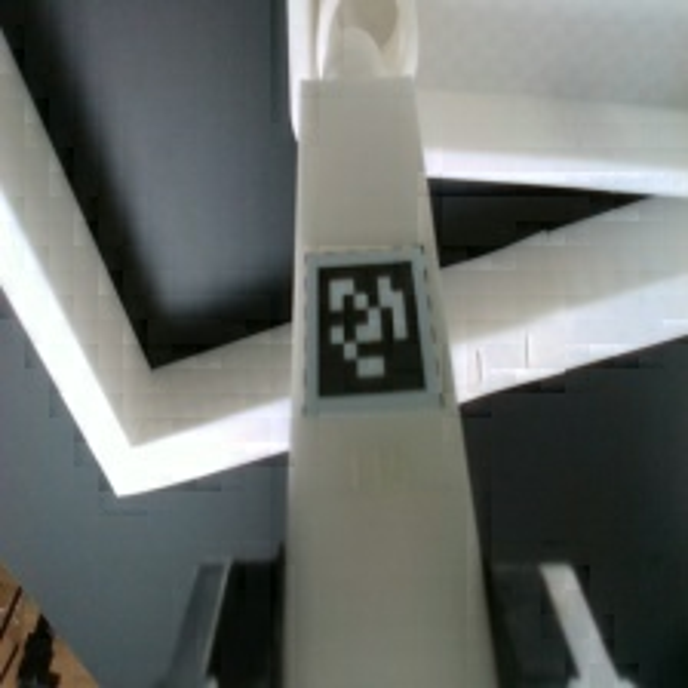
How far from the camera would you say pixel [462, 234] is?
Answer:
22.3 centimetres.
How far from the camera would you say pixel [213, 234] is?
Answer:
22.7 centimetres.
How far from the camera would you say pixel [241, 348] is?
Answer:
25.0 centimetres.
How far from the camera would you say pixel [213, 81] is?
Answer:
19.7 centimetres.
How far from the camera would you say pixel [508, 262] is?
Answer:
22.1 centimetres.
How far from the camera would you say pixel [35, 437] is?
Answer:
28.8 centimetres.
